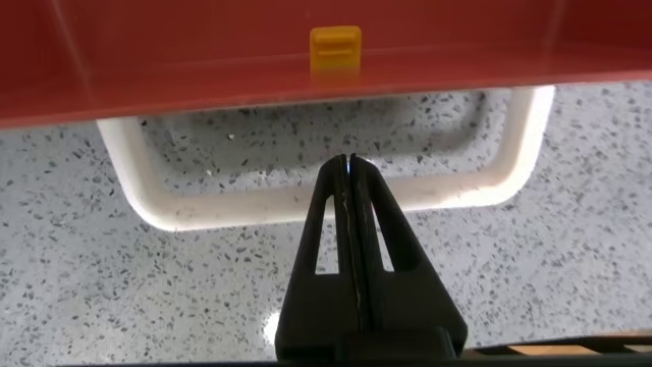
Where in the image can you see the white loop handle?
[204, 208]

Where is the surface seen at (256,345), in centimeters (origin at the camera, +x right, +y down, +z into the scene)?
(-3.8, 9.8, 19.8)

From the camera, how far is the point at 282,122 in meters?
0.142

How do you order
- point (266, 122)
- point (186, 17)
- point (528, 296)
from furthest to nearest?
point (528, 296) > point (266, 122) > point (186, 17)

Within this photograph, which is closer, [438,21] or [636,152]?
[438,21]

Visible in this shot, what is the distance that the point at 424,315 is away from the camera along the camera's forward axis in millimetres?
70

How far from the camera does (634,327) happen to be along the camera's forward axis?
221 millimetres

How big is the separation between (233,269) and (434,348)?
0.131 metres

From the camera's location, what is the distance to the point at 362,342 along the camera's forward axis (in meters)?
0.062

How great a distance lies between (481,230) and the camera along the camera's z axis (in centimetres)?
17.5

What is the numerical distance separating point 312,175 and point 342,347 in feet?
0.324

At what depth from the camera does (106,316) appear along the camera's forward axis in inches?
7.06

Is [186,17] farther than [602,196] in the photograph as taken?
No

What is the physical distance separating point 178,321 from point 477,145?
0.184 metres

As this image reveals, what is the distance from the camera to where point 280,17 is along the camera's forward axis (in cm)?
12.4

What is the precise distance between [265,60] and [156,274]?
4.80 inches

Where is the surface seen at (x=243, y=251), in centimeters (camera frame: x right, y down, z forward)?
(-3.9, 3.5, 16.8)

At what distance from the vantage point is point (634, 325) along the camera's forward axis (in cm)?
22.0
